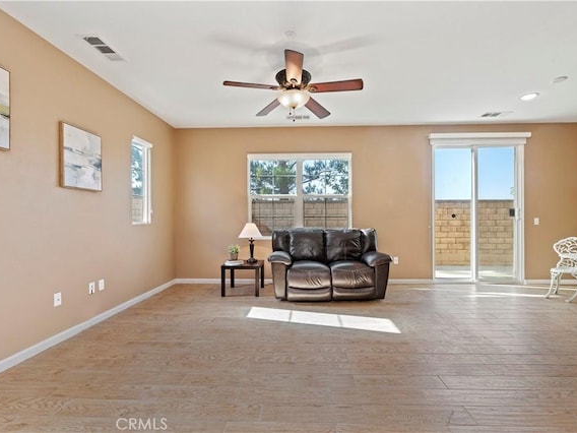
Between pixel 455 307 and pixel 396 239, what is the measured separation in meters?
1.64

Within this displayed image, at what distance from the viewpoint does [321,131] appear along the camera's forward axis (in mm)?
5537

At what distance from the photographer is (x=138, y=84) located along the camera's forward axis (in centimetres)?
382

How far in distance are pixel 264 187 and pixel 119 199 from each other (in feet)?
7.85

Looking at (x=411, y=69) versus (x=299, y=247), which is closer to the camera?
(x=411, y=69)

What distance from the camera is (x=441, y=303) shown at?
13.8 ft

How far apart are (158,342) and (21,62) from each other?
264 centimetres

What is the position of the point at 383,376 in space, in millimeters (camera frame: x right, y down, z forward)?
(699, 1175, 2301)

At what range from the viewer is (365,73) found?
135 inches

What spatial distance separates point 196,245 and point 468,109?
490 cm

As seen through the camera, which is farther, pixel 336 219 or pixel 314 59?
pixel 336 219

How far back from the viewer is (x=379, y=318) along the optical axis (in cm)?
360

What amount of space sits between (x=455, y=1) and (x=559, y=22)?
3.28 ft

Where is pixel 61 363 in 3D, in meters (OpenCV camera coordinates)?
(-1.82, 1.18, 2.58)

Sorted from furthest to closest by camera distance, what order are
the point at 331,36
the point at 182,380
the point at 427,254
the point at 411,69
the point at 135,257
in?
the point at 427,254 → the point at 135,257 → the point at 411,69 → the point at 331,36 → the point at 182,380

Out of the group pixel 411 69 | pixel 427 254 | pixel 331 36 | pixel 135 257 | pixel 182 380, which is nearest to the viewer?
pixel 182 380

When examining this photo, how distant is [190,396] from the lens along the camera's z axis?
208cm

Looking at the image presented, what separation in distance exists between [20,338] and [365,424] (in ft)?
8.92

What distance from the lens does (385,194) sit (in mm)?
5469

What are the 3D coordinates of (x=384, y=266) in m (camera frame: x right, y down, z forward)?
(1.32, 0.69, 4.30)

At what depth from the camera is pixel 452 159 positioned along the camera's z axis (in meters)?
5.45

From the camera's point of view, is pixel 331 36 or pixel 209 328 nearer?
pixel 331 36

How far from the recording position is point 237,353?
8.94 ft
